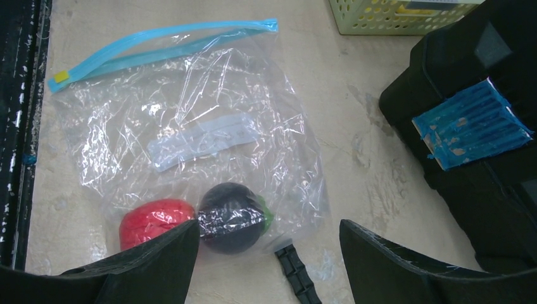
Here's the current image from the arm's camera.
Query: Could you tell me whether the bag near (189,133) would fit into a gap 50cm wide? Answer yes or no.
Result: yes
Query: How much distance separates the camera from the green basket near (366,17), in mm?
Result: 377mm
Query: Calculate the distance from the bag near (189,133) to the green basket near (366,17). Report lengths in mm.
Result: 286mm
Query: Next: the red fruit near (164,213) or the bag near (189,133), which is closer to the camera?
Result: the red fruit
